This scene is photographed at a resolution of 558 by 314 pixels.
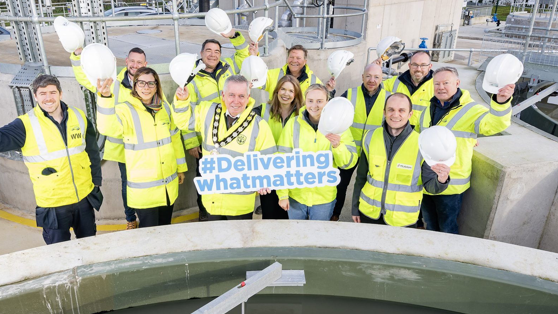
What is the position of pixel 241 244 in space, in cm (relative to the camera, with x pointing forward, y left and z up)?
(313, 28, -63)

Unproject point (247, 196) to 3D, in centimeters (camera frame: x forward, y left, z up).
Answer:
(355, 26, -32)

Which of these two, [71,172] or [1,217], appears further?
[1,217]

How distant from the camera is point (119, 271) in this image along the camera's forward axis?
2879mm

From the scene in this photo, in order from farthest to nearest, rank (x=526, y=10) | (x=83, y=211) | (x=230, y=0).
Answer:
(x=526, y=10) → (x=230, y=0) → (x=83, y=211)

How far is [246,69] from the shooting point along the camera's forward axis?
3.91m

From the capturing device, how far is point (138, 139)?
348 cm

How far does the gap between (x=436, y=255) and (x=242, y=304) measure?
140 cm

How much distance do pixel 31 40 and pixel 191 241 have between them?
9.49 feet

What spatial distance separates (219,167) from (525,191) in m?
2.69

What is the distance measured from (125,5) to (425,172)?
69.0 feet

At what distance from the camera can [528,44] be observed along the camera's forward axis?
6.61 m

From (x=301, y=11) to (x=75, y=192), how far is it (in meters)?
9.09

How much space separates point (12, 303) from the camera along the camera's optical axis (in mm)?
2682

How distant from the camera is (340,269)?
3.04 meters

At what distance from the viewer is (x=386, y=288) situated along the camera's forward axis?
10.1ft

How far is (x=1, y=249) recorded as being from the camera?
14.5 feet

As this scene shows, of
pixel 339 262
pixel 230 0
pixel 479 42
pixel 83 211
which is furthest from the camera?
pixel 479 42

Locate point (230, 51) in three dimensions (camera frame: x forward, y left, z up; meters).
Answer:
(5.84, 0.67, 1.44)

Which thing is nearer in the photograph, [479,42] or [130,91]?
[130,91]

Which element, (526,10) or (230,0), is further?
(526,10)

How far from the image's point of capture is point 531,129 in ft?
15.6

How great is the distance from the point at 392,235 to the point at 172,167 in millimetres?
1890
